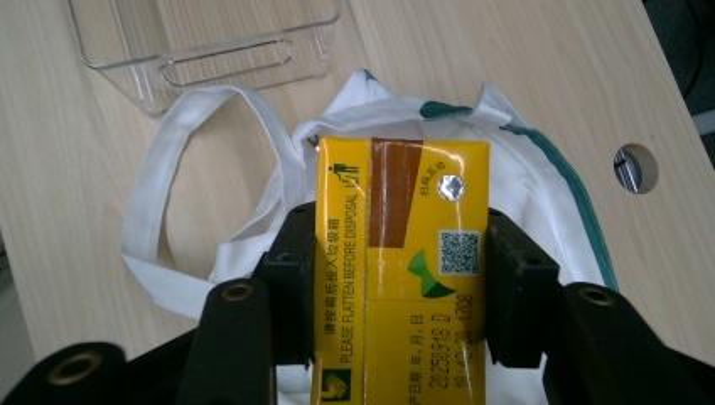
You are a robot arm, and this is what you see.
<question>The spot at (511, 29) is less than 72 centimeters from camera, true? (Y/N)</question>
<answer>Y.</answer>
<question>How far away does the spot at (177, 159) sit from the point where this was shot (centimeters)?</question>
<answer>27.9 centimeters.</answer>
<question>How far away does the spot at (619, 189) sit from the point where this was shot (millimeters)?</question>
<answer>346 millimeters.</answer>
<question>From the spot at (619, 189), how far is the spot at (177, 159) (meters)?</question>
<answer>0.393 meters.</answer>
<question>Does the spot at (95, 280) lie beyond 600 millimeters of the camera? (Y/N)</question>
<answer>N.</answer>
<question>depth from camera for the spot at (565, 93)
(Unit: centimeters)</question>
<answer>35.2 centimeters.</answer>
